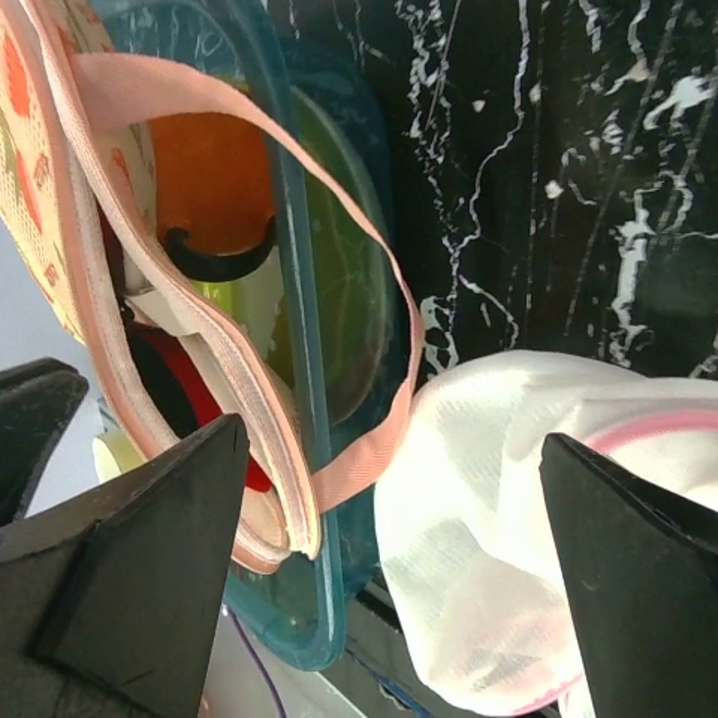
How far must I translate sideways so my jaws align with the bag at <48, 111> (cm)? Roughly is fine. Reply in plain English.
Probably 10 centimetres to the left.
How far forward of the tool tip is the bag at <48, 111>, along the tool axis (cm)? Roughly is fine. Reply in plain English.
Something like 8 centimetres.
